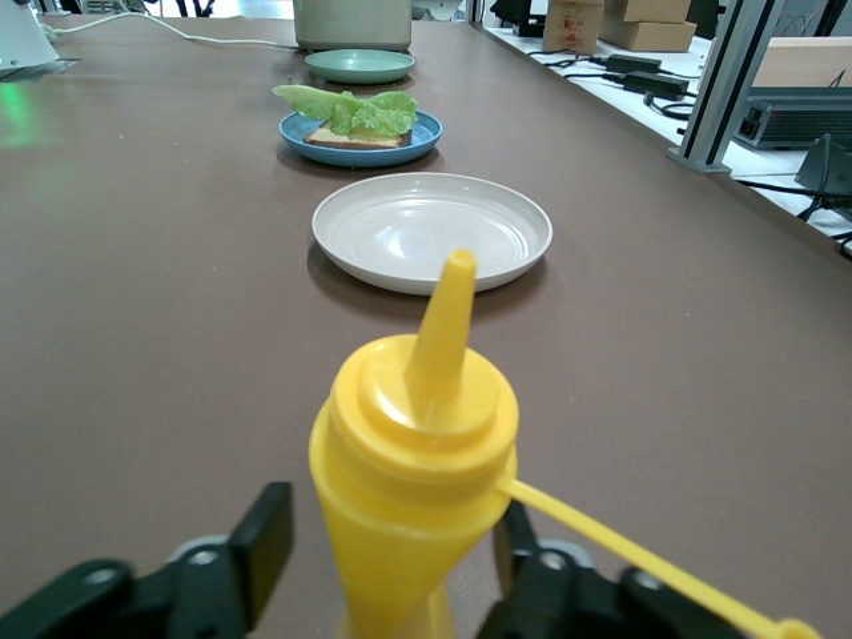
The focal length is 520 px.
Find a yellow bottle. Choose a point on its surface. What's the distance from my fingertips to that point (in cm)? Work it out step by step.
Where the fingertips would meet: at (395, 509), depth: about 16.4 cm
Yellow bottle: at (413, 438), depth: about 9.0 cm
Forward = object depth - fingertip depth = 9.0 - 16.4 = -7.4 cm
Right of the fingertips: about 0.8 cm
Down from the fingertips: about -3.9 cm
Total distance = sqrt(forward^2 + right^2 + down^2) = sqrt((-7.4)^2 + 0.8^2 + (-3.9)^2) = 8.4 cm
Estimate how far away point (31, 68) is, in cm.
89.4
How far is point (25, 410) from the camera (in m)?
0.280
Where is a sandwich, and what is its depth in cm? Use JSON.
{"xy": [374, 123], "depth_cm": 60.5}
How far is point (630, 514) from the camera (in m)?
0.246
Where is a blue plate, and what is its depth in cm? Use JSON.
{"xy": [294, 127], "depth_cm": 63.6}
